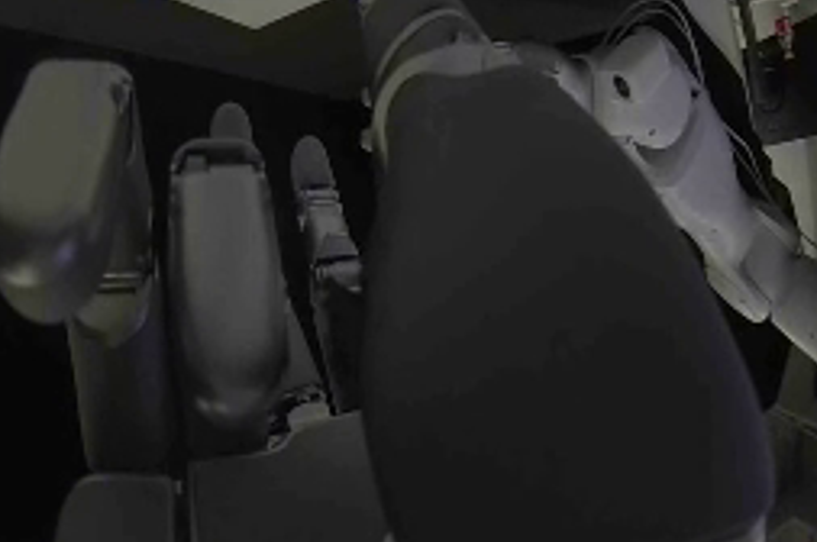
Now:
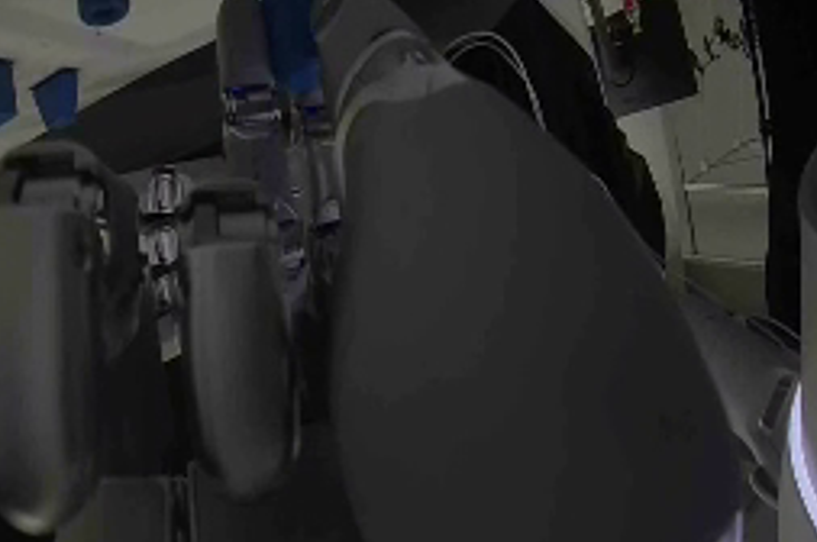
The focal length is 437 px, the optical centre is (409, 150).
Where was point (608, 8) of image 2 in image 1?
[761, 32]
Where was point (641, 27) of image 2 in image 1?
[792, 53]
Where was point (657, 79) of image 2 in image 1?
[806, 113]
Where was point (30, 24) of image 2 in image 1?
out of view
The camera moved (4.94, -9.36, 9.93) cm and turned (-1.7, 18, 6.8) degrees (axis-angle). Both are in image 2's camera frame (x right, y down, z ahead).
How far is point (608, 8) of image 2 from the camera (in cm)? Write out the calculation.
Match in image 1: (761, 32)
Lens distortion: too large to triangulate
Depth by eye ≈ 154.4 cm
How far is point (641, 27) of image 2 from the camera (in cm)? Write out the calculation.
Match in image 1: (792, 53)
Lens distortion: too large to triangulate
Depth by eye ≈ 147.2 cm
